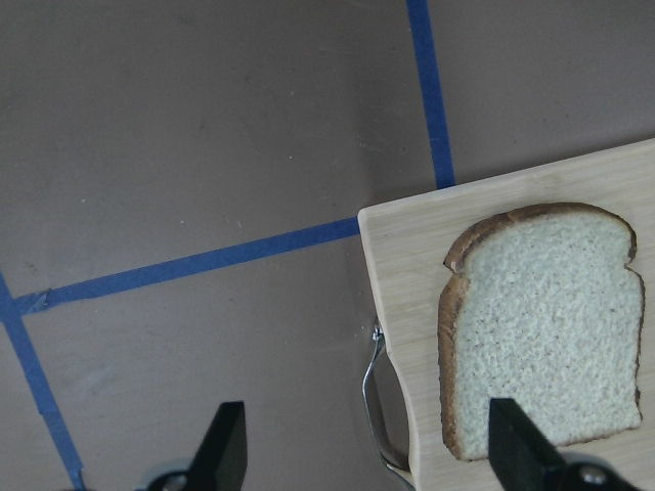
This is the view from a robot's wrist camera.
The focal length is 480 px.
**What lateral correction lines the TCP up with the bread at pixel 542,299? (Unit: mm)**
94 mm right

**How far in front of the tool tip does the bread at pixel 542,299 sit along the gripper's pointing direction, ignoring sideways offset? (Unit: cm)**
8.1 cm

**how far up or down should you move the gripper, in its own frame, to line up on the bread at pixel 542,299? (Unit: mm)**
22 mm up

